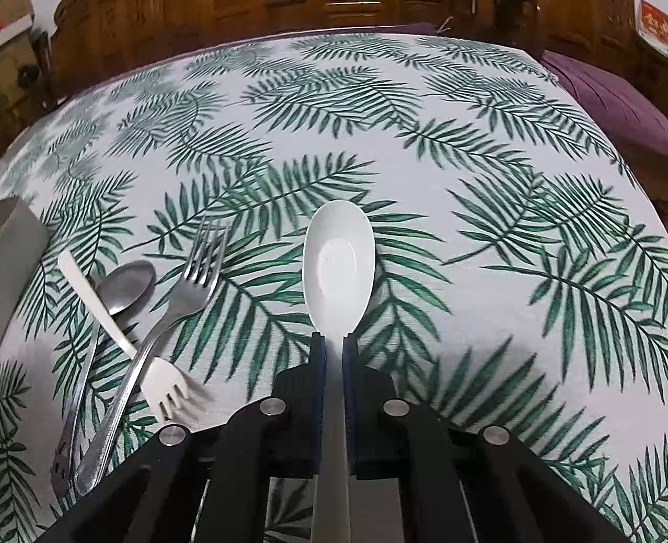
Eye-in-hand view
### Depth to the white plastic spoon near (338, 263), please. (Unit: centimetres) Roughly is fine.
14

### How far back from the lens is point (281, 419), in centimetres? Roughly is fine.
8

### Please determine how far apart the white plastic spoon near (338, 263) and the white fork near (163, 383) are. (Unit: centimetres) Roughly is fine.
11

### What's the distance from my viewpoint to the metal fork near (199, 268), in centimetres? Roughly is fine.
18

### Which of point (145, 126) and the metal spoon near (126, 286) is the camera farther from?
point (145, 126)

